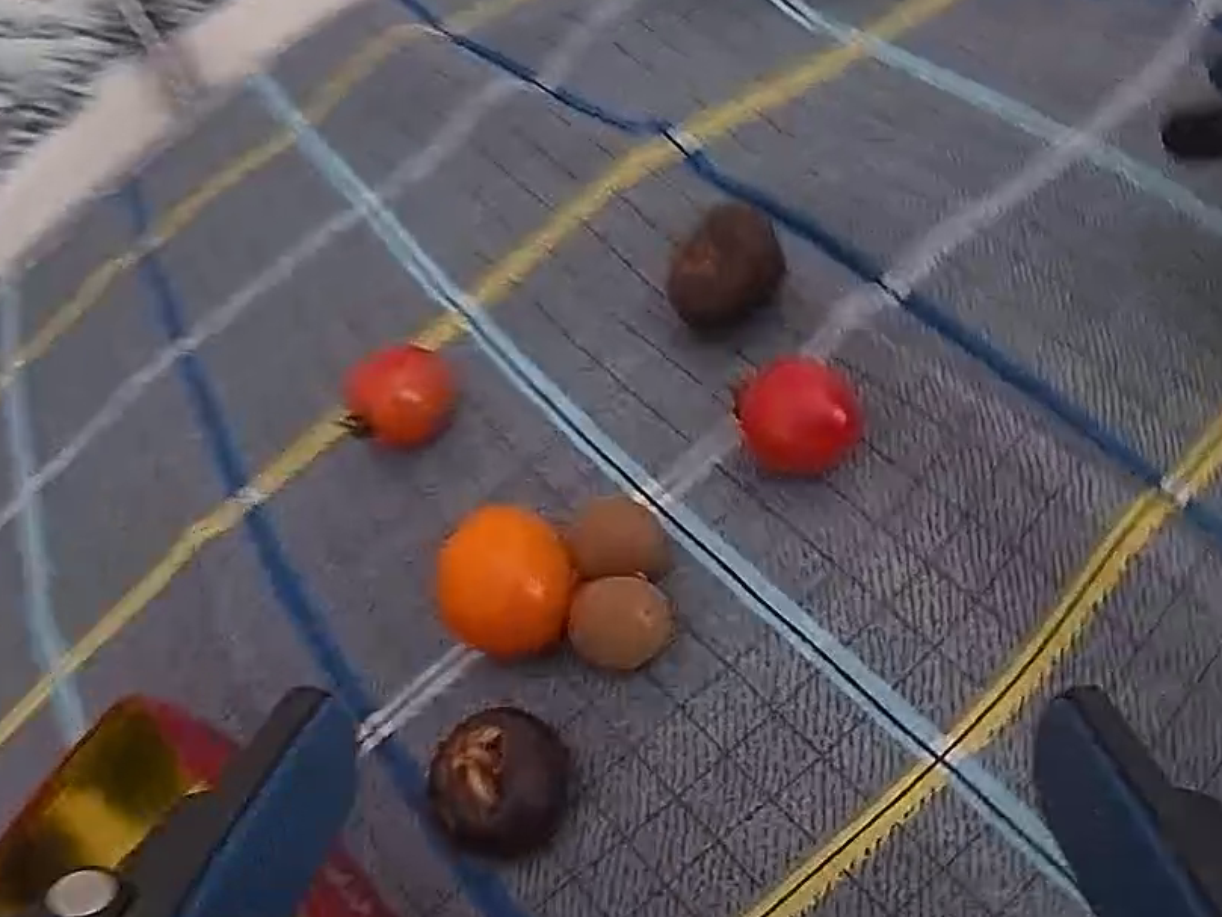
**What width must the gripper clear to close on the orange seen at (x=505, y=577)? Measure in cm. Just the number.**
3.5

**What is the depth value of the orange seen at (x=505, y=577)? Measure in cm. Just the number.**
22.8

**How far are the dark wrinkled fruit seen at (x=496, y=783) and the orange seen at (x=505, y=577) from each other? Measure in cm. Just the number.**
5.2

